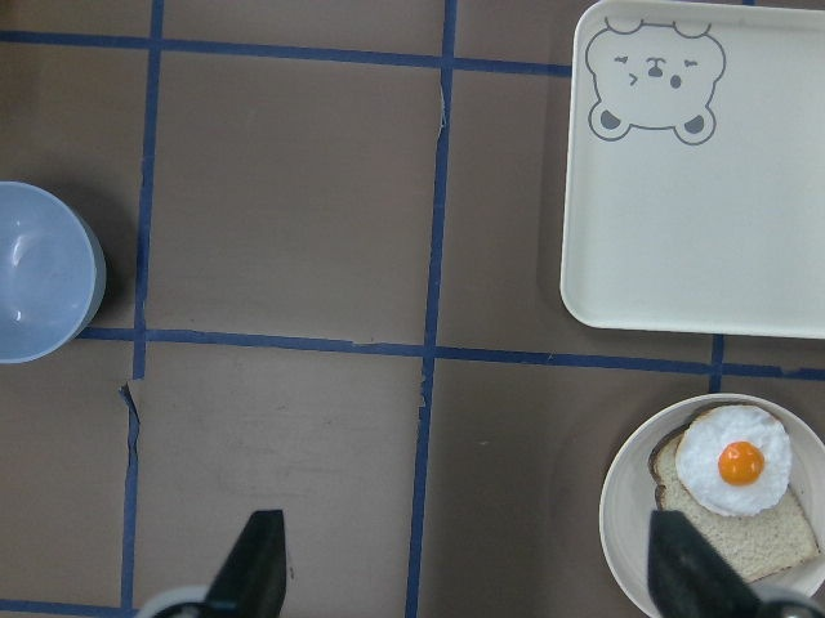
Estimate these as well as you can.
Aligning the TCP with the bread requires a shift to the right.
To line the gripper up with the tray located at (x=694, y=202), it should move 0.219m to the right and 0.112m up.
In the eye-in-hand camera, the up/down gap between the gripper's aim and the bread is 0.163m down.
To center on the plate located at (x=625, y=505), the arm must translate right.
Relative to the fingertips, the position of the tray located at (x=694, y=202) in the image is higher.
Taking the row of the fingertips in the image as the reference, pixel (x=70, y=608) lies below it.
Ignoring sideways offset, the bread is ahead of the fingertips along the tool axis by 0.305m.
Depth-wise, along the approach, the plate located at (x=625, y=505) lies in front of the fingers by 0.323m.
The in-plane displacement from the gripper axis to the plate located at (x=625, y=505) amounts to 0.162m to the right and 0.140m down.
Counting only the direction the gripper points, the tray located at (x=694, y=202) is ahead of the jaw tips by 0.348m.
